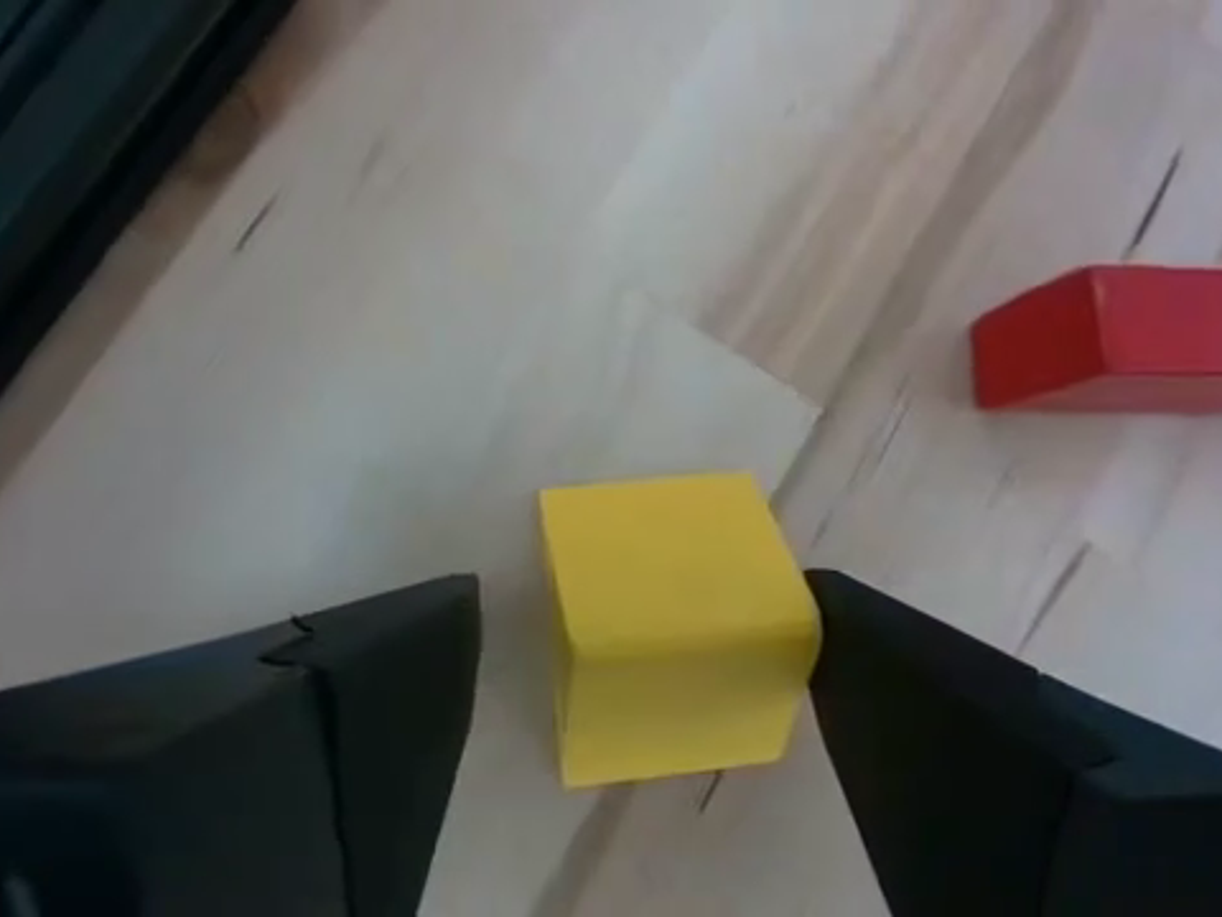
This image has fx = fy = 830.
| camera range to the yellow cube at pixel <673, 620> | 9 cm. |
